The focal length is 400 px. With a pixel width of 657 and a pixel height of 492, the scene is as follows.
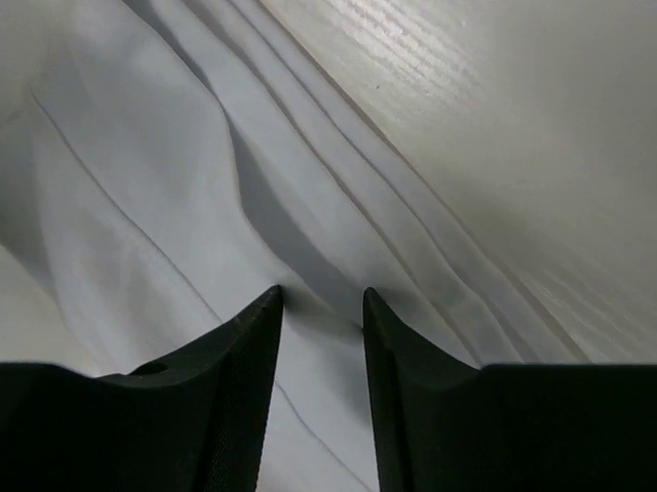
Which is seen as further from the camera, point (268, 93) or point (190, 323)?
point (190, 323)

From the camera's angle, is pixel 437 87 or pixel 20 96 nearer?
pixel 437 87

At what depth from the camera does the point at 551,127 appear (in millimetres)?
110

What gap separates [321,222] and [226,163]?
1.72 inches

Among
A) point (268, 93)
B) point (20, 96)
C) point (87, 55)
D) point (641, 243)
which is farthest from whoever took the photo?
point (20, 96)

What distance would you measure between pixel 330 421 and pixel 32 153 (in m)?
0.19

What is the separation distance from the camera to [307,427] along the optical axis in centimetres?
19.5

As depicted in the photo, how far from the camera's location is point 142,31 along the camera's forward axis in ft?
0.48

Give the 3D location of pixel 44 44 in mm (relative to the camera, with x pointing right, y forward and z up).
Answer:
(-122, 165, 82)

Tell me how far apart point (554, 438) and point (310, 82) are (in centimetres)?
12.2

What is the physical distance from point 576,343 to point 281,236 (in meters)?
0.11

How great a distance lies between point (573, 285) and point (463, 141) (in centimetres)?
5.6

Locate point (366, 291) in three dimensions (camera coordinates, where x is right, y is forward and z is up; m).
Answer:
(0.010, 0.140, -0.017)

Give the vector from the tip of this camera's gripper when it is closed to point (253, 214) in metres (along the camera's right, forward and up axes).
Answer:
(-0.027, 0.009, 0.030)

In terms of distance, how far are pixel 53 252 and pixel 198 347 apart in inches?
6.83

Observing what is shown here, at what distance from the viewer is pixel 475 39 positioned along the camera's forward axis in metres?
0.11

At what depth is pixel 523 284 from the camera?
5.12 inches

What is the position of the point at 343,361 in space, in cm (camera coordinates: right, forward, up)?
(0.2, 17.0, -5.0)

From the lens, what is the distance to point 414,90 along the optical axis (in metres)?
0.12

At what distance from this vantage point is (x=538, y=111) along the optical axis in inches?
4.32

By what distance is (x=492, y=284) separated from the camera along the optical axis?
13.4cm

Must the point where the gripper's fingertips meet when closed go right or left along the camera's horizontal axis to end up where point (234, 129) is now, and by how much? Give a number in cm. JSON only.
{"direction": "left", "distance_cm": 3.2}

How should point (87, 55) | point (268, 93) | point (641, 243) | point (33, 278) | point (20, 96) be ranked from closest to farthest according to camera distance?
point (641, 243) → point (268, 93) → point (87, 55) → point (20, 96) → point (33, 278)

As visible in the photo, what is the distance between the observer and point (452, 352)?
148 mm

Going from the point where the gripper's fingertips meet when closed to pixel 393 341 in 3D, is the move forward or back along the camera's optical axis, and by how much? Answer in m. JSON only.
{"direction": "back", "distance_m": 0.056}

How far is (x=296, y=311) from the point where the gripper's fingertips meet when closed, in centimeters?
2.4

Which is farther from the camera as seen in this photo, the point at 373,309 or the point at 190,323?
the point at 190,323
